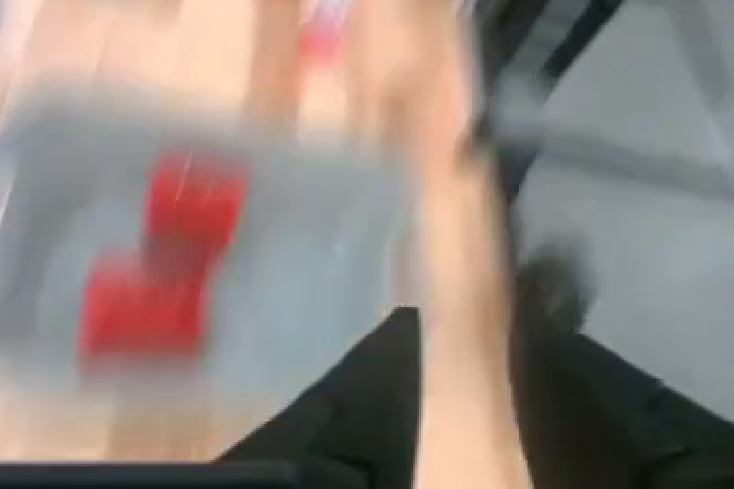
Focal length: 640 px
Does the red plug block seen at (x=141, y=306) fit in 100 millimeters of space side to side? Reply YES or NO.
YES

